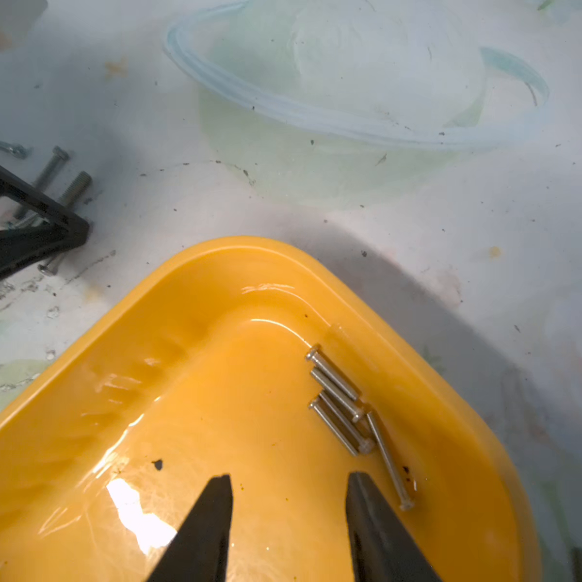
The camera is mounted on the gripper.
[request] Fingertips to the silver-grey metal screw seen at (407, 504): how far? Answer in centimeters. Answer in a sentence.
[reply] The silver-grey metal screw seen at (407, 504) is located 9.3 centimetres from the end effector's fingertips.
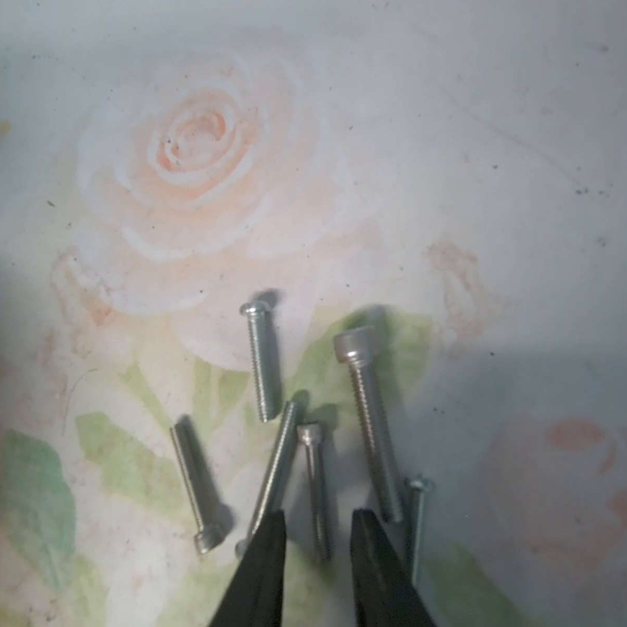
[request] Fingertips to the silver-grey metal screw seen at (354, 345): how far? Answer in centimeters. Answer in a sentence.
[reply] The silver-grey metal screw seen at (354, 345) is located 4.7 centimetres from the end effector's fingertips.
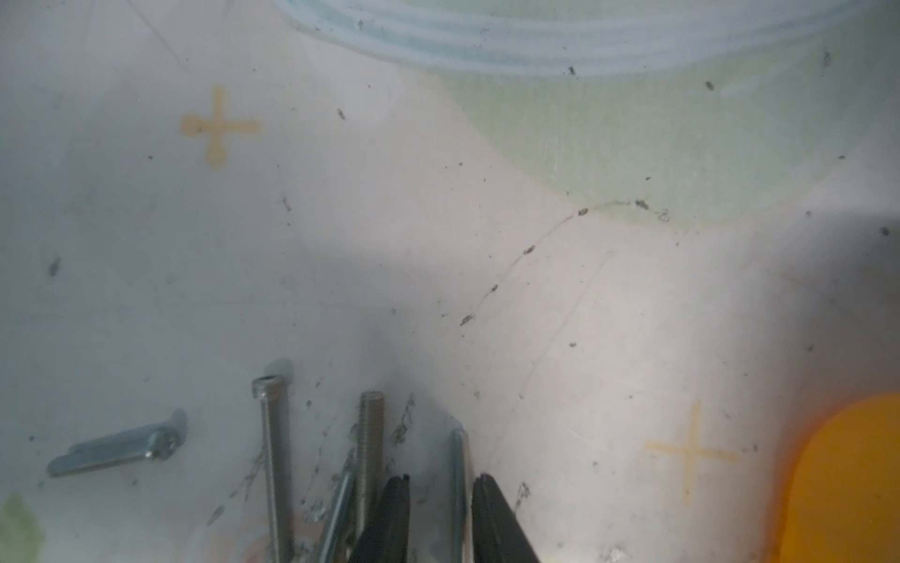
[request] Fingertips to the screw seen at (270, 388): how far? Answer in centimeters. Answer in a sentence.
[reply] The screw seen at (270, 388) is located 5.7 centimetres from the end effector's fingertips.
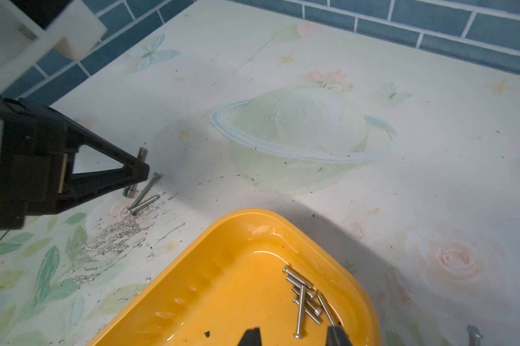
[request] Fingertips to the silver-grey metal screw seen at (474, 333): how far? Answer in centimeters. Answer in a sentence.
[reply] The silver-grey metal screw seen at (474, 333) is located 21.1 centimetres from the end effector's fingertips.
